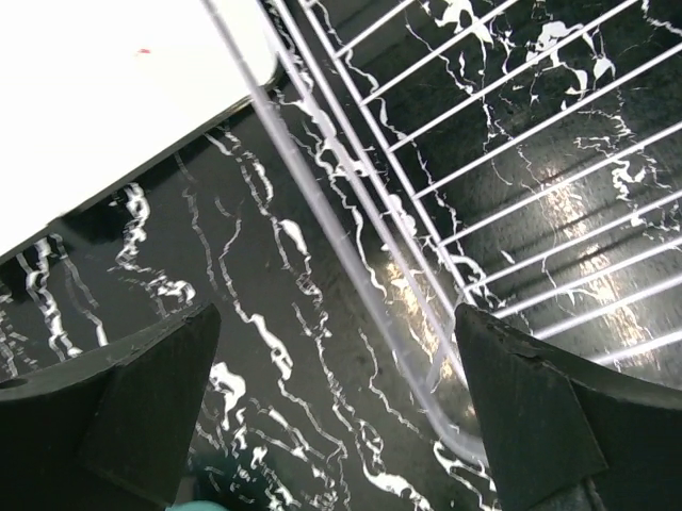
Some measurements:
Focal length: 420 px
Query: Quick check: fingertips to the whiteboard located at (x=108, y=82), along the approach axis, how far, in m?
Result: 0.151 m
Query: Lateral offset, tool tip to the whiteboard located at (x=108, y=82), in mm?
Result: 136 mm to the left
